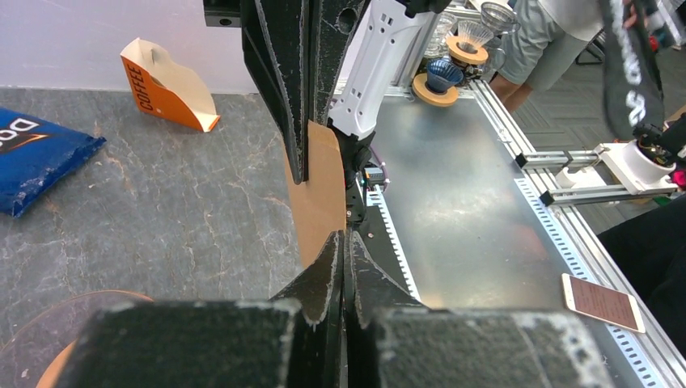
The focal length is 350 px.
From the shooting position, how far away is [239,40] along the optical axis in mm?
707

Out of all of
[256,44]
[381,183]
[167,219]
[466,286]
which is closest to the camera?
[256,44]

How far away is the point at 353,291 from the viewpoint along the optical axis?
8.4 centimetres

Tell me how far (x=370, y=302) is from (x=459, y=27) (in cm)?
99.7

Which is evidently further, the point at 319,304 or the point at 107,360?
the point at 319,304

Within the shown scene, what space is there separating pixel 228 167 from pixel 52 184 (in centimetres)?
25.2

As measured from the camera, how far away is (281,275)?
1.755ft

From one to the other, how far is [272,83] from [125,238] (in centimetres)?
46.3

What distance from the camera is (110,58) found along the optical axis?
2.183 feet

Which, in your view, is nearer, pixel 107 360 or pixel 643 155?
pixel 107 360

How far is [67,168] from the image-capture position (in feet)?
1.724

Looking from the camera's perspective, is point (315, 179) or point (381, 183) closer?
point (315, 179)

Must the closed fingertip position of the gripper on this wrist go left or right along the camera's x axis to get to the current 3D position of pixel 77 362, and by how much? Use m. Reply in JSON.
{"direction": "left", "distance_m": 0.022}

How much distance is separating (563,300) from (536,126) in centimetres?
216.1

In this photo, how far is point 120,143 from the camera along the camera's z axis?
60.7 cm

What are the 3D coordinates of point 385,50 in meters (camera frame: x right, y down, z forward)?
(0.047, -0.185, 0.447)

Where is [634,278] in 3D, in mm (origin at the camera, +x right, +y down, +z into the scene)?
(689, 202, 833)

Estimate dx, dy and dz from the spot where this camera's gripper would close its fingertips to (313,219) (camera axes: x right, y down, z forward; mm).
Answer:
(-17, -6, 35)

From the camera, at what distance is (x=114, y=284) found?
470mm

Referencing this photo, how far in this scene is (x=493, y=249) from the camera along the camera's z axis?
0.663 metres

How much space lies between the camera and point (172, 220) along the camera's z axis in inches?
21.48

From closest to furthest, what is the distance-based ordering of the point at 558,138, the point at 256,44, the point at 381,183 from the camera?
the point at 256,44 < the point at 381,183 < the point at 558,138

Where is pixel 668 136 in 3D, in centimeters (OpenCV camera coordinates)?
(75.2, -13.8, 81.3)

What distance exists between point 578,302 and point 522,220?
181 mm

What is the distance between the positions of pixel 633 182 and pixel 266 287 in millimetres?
884

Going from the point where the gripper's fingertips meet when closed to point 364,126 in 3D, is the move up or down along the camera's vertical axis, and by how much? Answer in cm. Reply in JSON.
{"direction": "up", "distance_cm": 12.0}

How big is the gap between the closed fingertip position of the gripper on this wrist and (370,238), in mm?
465
